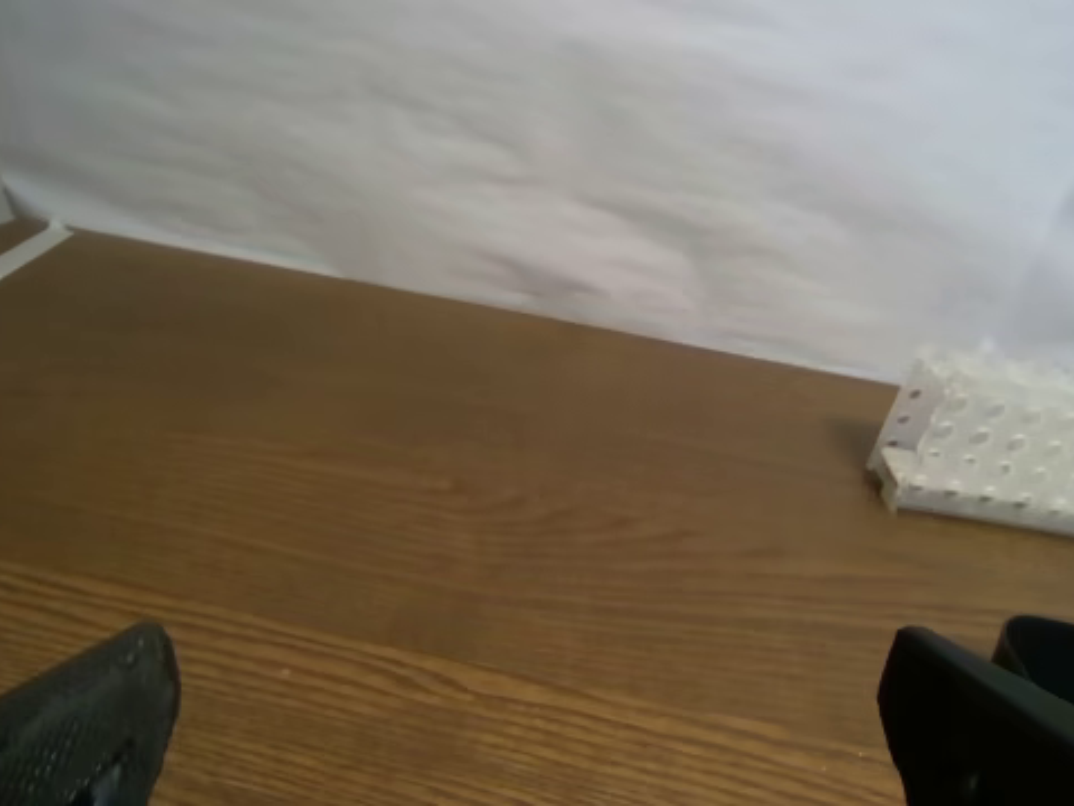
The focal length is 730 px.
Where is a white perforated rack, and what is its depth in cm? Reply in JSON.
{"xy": [1034, 446], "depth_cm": 42.6}
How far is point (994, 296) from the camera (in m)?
0.570
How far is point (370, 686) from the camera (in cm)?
29.2
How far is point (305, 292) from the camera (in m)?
0.612
